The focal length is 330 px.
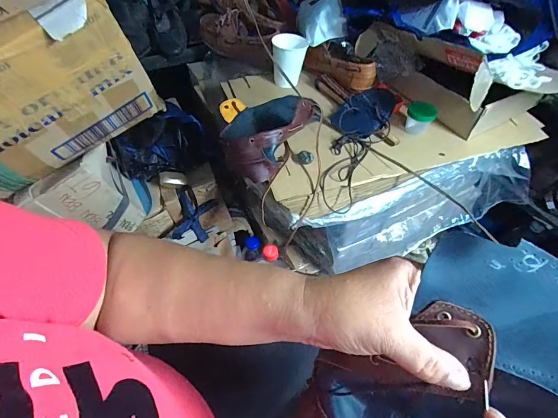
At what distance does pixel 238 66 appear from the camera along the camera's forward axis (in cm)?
76.3

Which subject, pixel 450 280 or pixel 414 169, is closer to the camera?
pixel 450 280

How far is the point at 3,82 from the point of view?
0.38 m

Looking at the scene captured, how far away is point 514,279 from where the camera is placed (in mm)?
221

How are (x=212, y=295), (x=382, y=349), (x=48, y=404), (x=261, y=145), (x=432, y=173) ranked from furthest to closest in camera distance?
(x=432, y=173)
(x=261, y=145)
(x=212, y=295)
(x=382, y=349)
(x=48, y=404)

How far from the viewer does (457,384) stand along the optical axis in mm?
212

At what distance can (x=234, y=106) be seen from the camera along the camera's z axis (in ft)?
2.06

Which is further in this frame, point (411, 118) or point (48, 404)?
point (411, 118)

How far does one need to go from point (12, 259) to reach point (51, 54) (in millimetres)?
297

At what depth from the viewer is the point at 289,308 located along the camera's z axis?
23.5 cm

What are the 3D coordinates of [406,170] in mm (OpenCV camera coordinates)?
(217, -66, 569)

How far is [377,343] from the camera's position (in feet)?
0.70

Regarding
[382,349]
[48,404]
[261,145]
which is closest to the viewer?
[48,404]

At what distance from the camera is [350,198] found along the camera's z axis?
0.57 metres

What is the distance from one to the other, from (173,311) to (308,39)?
0.61m

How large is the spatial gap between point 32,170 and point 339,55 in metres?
0.61

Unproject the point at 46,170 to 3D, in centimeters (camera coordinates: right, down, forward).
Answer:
(-35.9, -5.9, 51.6)

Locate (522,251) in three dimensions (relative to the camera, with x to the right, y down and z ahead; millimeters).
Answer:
(160, 28, 219)

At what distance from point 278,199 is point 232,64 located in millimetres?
425

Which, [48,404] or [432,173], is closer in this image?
[48,404]

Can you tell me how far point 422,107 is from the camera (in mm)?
612

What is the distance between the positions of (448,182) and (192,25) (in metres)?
0.74

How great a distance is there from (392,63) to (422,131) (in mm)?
158
